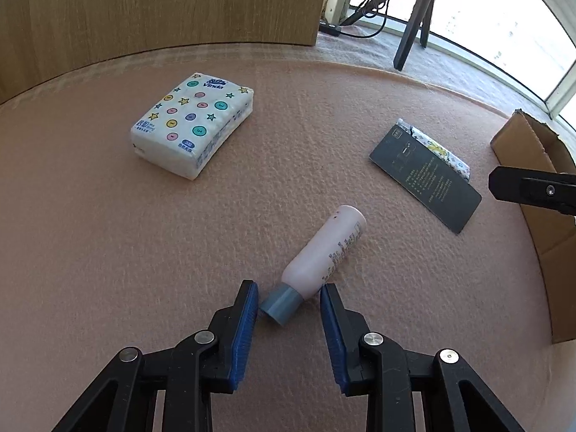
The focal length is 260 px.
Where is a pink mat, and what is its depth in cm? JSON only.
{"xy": [78, 250], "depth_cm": 11.8}
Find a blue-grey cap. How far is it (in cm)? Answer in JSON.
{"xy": [281, 305], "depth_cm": 11.3}
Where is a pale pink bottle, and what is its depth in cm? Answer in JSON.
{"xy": [324, 253], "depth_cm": 12.5}
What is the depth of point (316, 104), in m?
0.201
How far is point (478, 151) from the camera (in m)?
0.221
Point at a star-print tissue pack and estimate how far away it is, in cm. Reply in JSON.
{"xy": [191, 124], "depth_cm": 13.5}
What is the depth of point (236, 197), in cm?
15.0
